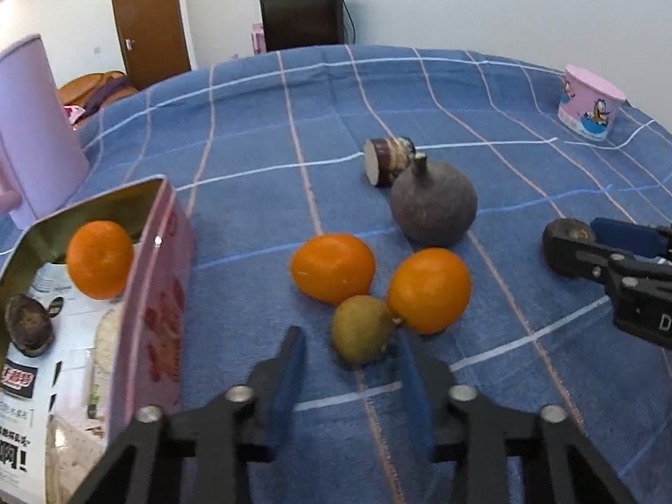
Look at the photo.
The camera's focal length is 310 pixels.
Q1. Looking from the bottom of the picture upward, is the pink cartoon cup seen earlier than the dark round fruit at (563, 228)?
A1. no

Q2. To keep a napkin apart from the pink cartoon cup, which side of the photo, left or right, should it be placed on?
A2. left

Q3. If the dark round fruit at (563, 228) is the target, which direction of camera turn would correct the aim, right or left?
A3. right

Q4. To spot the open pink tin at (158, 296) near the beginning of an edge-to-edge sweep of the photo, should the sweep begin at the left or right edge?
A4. left

